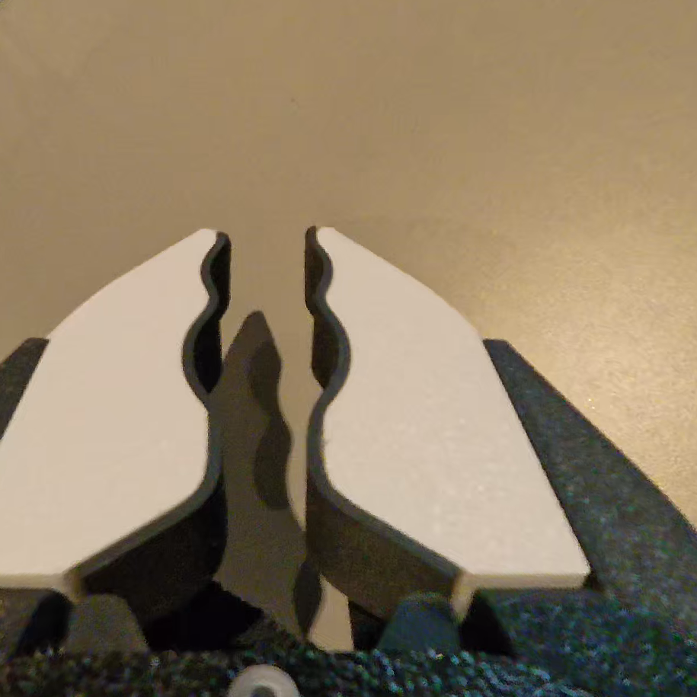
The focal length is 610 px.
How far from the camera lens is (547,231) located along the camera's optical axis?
156 millimetres

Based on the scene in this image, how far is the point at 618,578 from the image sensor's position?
0.07m

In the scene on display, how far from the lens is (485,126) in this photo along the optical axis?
0.550 ft

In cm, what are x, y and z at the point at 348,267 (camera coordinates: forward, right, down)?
(11.4, -0.1, -1.6)

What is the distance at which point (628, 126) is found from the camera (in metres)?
0.16

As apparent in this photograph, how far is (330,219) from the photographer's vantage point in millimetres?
172

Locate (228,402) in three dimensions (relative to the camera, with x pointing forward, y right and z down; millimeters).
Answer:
(164, -33, 13)

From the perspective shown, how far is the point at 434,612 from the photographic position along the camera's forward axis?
0.07 m

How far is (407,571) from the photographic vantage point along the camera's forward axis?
0.229 feet

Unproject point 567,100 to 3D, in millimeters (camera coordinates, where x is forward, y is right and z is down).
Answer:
(164, 56, -66)

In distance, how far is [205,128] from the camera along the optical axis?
192mm

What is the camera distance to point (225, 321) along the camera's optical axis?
0.17 metres
